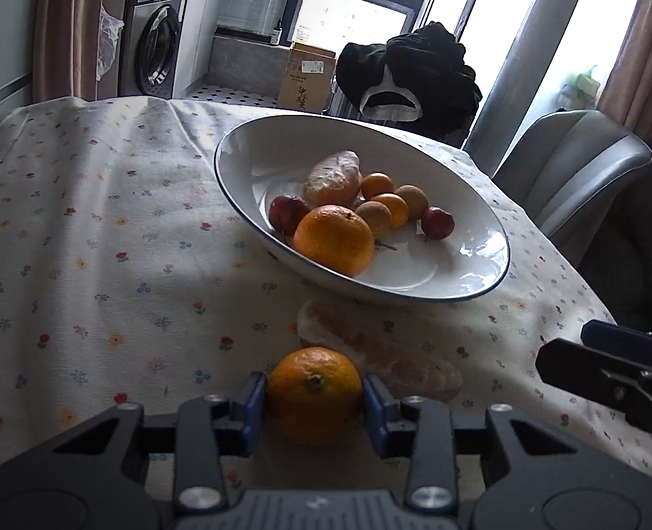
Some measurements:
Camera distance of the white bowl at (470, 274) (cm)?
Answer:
24 cm.
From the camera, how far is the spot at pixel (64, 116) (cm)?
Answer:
28 cm.
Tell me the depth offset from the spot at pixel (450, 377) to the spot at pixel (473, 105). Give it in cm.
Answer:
87 cm.
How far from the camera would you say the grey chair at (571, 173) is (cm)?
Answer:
92 cm.
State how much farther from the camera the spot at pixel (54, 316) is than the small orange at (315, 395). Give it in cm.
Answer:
2 cm.
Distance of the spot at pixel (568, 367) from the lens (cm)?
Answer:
13 cm.
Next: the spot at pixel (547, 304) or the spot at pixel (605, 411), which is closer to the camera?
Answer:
The spot at pixel (605, 411).
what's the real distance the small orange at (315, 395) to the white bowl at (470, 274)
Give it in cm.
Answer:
15 cm.
